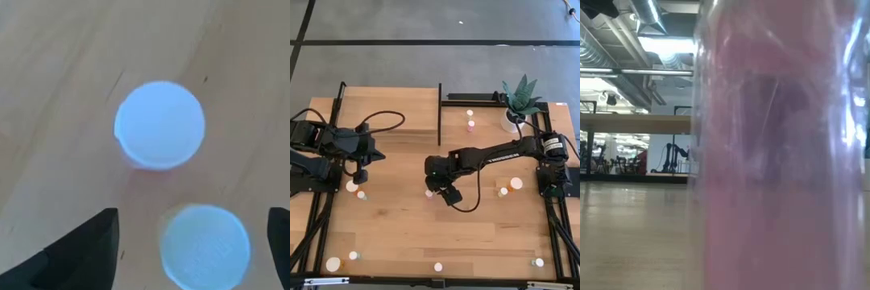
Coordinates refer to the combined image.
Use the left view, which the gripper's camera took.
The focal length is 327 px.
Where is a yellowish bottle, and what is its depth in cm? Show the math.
Pixel: (205, 249)
Opposite edges: (160, 251), (249, 251)
Size in the image = 249 - 160 = 89 px
Real size ~ 2.5 cm
Depth = focal length * real size / size in the image = 327 * 2.5 / 89 = 9.2 cm
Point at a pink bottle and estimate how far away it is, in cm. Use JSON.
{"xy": [160, 125], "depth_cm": 9.4}
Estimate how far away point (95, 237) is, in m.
0.08
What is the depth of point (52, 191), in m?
0.15
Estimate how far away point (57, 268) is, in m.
0.07
